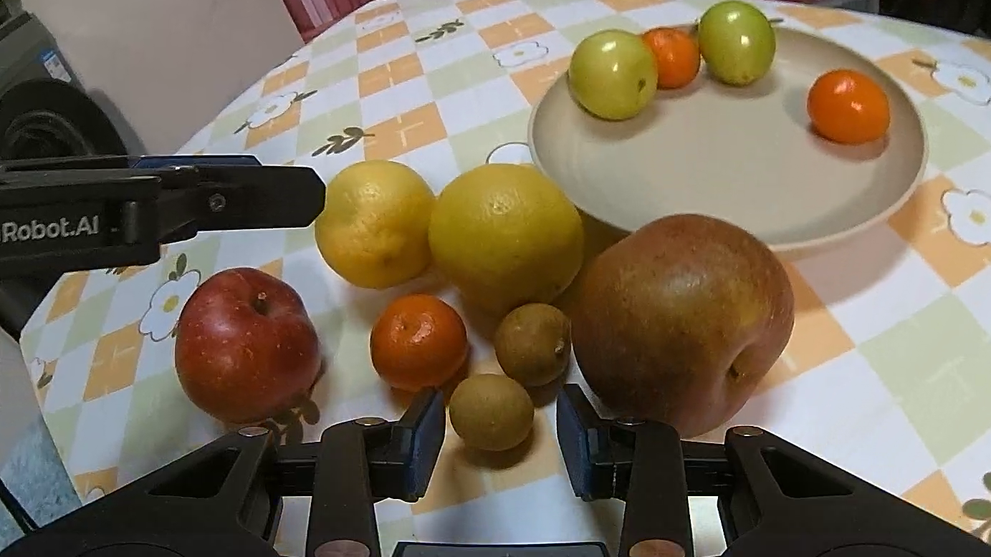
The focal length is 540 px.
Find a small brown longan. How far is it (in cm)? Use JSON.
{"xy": [491, 412], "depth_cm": 16.1}
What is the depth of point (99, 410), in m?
0.250
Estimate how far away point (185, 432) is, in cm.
22.1
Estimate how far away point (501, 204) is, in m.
0.190
